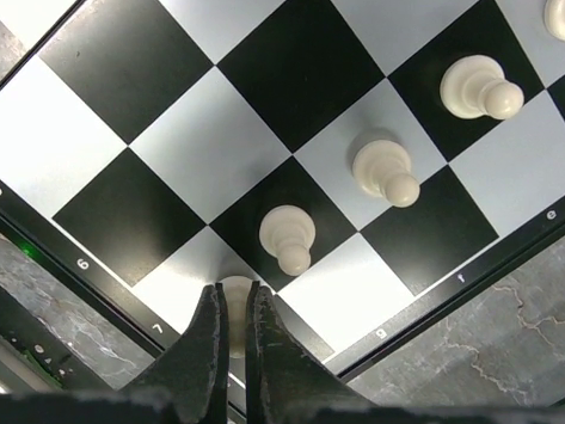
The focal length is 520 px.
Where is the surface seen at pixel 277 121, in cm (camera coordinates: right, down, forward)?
(-0.2, -2.4, 14.0)

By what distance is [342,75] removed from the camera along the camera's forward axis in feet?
0.45

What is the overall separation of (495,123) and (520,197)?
0.083ft

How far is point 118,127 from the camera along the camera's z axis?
0.443 ft

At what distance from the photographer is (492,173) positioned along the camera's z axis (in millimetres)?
154

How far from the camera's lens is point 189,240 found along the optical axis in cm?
15.0

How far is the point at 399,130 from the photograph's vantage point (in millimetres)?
145

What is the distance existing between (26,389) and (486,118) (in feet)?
0.61

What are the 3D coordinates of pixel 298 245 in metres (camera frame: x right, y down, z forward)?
(0.004, 0.009, 0.138)

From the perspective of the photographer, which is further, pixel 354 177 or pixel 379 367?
pixel 379 367

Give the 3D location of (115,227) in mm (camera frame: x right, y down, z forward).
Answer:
(-48, 5, 146)

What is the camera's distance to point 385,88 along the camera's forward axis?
140 millimetres

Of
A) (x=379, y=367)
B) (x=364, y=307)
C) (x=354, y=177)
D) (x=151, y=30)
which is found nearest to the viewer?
(x=151, y=30)

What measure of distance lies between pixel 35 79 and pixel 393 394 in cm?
16.9

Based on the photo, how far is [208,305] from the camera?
0.12 meters

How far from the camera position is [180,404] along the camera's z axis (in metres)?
0.07

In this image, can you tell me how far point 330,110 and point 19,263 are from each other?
0.11 meters

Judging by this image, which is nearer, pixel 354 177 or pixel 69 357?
pixel 354 177

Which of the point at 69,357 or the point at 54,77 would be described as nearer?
the point at 54,77

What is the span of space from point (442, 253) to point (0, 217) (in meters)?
0.13

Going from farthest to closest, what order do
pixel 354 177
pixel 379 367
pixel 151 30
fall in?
pixel 379 367 → pixel 354 177 → pixel 151 30

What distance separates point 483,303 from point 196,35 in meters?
0.14

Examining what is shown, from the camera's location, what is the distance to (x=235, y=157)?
0.466 feet
